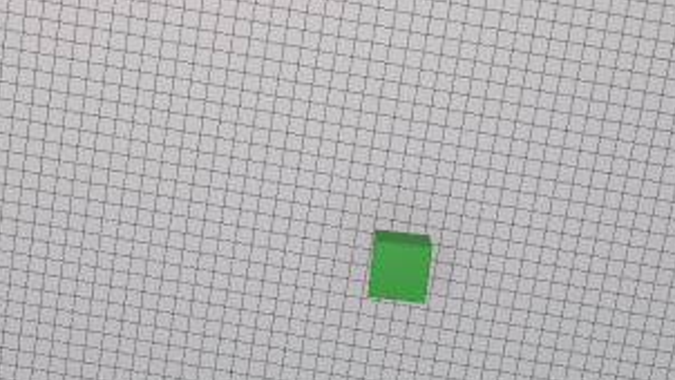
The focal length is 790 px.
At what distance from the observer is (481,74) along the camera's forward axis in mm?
412

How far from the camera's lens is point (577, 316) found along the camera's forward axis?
1.402 ft

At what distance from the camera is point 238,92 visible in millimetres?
422

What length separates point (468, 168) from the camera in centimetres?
42.0

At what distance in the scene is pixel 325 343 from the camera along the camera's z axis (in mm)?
440

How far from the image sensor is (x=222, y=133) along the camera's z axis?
0.43m

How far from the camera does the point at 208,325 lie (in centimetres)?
44.3

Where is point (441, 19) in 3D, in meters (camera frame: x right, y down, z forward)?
(0.055, -0.089, 0.409)

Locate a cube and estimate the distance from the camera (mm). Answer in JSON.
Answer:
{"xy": [401, 267], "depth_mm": 400}

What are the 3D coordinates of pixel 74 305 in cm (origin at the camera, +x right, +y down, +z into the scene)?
(-14.4, 6.3, 44.7)

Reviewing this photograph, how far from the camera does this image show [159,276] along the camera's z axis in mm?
441
